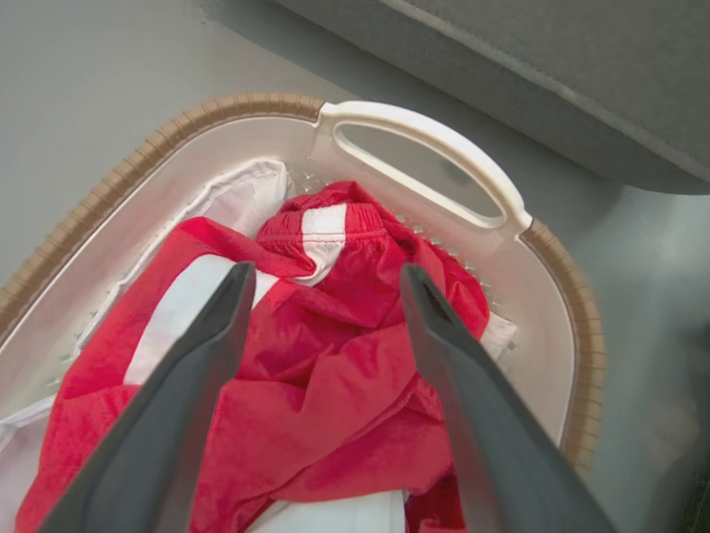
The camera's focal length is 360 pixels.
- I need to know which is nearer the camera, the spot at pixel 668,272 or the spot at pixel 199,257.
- That would be the spot at pixel 199,257.
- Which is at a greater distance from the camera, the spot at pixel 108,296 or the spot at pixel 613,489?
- The spot at pixel 613,489, I'd say.
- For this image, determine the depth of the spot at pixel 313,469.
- Somewhere near 0.168 m.
